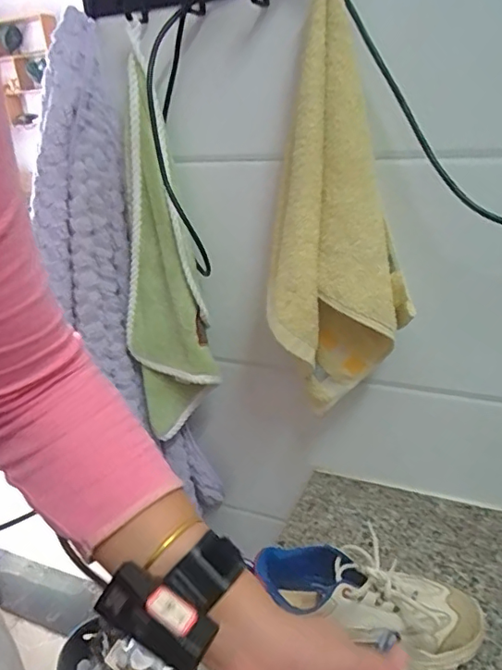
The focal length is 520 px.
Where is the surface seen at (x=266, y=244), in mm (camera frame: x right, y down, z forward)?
(25, -137, 797)

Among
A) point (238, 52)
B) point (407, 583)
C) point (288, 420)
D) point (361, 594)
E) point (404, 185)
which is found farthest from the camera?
point (288, 420)

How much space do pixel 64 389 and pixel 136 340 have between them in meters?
0.401

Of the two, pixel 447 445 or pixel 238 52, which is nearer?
pixel 238 52

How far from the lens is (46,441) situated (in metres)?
0.344

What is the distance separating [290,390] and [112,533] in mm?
490

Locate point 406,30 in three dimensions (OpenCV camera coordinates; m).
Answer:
(0.267, -0.521, 0.891)

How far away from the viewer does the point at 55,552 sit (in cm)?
172.5

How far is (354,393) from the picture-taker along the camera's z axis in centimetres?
74.7

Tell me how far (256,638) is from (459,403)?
476 millimetres

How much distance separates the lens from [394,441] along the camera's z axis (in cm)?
77.8

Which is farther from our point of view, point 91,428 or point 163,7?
point 163,7

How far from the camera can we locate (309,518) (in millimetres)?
732

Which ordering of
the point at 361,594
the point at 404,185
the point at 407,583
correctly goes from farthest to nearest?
the point at 404,185 > the point at 407,583 > the point at 361,594

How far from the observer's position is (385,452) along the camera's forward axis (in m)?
0.794

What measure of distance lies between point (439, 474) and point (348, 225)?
0.432 m

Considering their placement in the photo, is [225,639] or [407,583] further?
[407,583]

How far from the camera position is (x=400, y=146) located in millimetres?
577

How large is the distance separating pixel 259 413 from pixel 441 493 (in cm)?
30.5

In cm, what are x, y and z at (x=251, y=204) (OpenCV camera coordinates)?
(0.1, -19.2, 77.6)

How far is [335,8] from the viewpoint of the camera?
532 mm

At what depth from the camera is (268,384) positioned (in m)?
0.819

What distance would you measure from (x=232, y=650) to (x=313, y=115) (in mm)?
484
